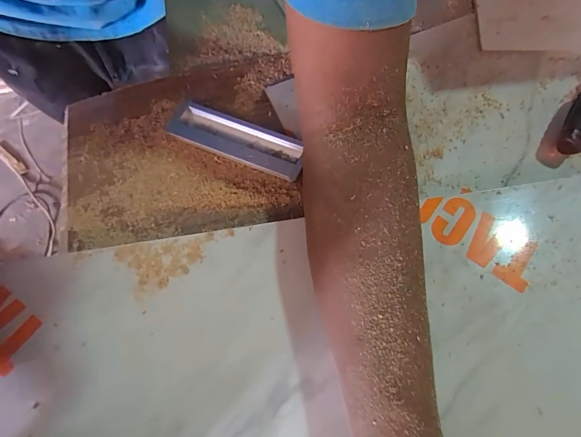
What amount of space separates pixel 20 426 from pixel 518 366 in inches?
13.82

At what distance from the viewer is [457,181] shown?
0.304 metres

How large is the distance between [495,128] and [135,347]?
0.366 metres

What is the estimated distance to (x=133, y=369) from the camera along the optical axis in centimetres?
26.3

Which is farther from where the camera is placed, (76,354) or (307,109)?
(76,354)

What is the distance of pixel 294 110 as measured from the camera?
1.126 ft

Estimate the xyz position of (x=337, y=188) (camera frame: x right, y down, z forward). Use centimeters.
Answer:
(3.1, -1.9, 22.1)

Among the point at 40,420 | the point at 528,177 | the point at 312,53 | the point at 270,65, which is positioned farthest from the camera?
the point at 270,65

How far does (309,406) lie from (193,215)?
183mm

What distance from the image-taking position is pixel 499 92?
12.96 inches

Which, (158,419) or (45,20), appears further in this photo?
(45,20)

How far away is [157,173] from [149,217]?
43 millimetres

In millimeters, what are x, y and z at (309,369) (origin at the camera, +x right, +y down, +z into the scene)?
(15, 108, 243)

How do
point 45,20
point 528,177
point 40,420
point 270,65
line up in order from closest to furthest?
point 40,420 < point 528,177 < point 270,65 < point 45,20

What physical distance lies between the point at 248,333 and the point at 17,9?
1.650ft

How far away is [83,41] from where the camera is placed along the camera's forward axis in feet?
1.842

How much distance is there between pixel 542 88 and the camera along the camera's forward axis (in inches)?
13.10

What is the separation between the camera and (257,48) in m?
0.378

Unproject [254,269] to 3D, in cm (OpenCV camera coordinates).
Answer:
(-2.7, 4.0, 27.6)

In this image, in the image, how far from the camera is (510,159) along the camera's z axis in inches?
12.27

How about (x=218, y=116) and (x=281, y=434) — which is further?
(x=218, y=116)

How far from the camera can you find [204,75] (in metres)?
0.369

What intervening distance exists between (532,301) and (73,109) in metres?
0.457
